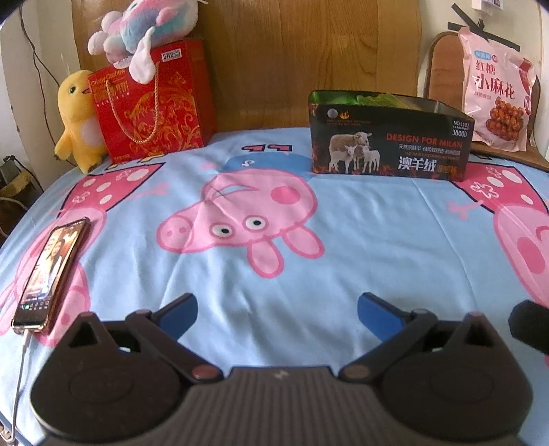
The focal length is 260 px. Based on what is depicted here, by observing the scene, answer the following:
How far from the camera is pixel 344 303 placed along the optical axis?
0.530ft

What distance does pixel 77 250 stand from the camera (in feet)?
0.725

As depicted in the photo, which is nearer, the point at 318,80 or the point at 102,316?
the point at 102,316

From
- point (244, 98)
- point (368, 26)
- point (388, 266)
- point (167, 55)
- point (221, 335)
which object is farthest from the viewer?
point (244, 98)

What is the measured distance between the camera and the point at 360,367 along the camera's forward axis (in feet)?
0.199

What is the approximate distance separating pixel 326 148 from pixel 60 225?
1.228ft

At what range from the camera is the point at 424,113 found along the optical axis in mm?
221

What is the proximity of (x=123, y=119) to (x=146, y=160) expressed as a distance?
0.305 feet

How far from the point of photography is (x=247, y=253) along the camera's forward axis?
0.662ft

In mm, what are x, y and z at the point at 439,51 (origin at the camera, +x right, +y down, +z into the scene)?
(309, -362, 329)

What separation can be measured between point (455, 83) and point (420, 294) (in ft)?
1.560

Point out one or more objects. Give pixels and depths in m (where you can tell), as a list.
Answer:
- pastel plush (144,31)
- pink snack bag (497,89)
- phone (51,270)
- yellow plush (77,116): 0.334 m
- red gift bag (150,102): 0.343 m
- wooden headboard (308,61): 0.391 m

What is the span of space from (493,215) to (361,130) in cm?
17.6

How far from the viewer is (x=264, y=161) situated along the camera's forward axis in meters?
0.325

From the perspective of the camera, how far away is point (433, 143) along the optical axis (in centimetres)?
23.9

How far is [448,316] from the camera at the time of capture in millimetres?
143

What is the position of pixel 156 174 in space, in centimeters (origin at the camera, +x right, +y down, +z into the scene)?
(-18.0, -9.1, 33.4)

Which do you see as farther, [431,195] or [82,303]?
[431,195]
